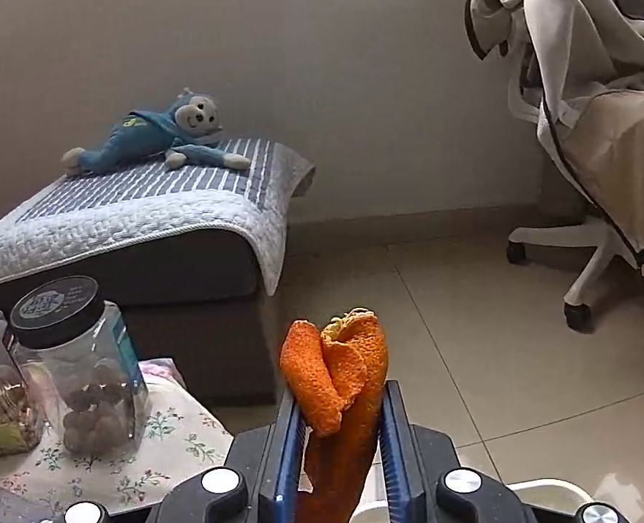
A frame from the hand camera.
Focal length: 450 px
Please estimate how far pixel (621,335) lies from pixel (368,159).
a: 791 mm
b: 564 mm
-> a
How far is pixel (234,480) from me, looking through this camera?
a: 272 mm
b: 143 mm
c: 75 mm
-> c
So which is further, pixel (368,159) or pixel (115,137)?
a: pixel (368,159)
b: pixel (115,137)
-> a
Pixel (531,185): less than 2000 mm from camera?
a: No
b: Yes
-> b
